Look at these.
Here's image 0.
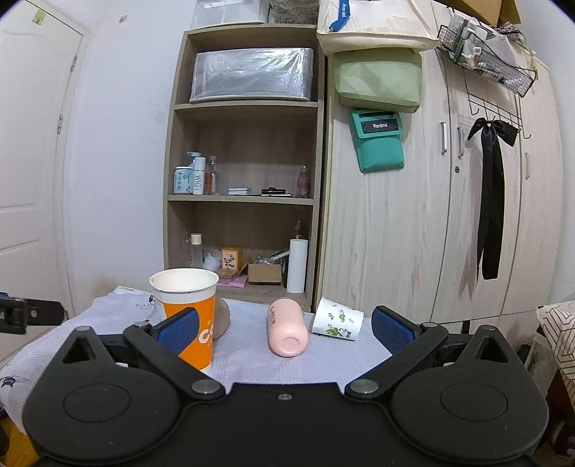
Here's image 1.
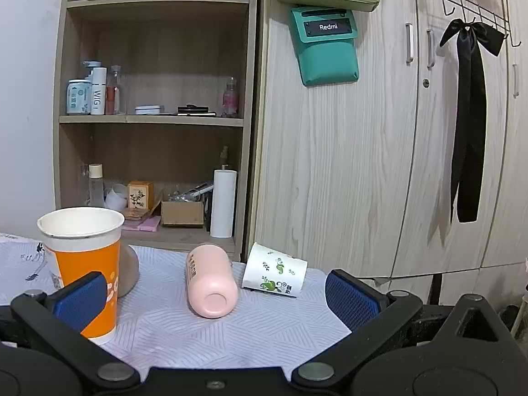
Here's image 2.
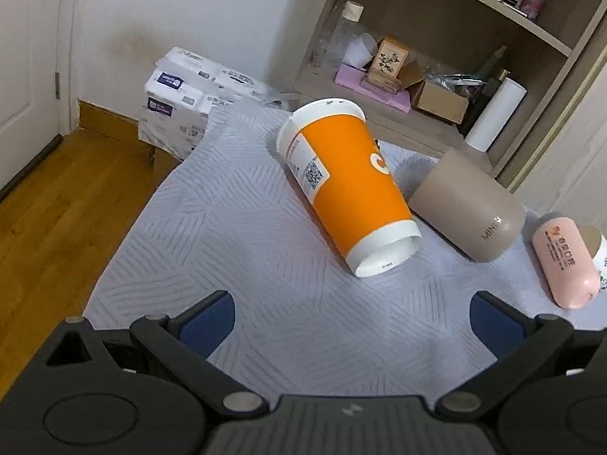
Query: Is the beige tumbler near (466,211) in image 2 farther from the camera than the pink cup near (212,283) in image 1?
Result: no
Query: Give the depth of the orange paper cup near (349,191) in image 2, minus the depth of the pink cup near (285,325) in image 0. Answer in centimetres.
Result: -11.1 centimetres
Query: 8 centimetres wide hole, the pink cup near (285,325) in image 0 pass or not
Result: yes
